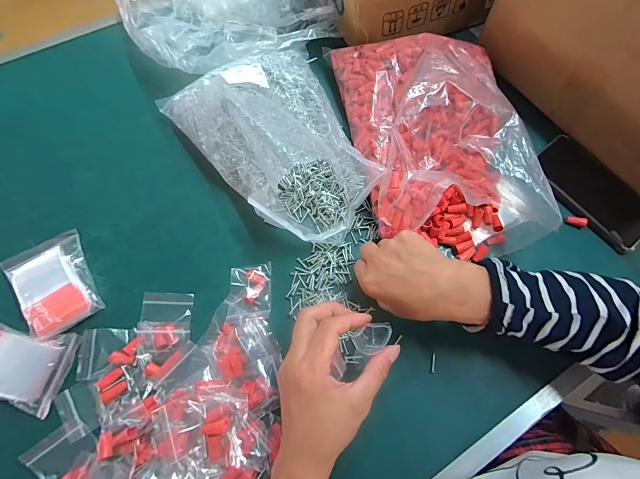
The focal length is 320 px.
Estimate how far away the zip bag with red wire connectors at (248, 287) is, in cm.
36.1
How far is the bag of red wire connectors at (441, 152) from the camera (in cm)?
39.0
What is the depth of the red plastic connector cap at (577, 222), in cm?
40.6
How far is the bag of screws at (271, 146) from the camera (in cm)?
39.0
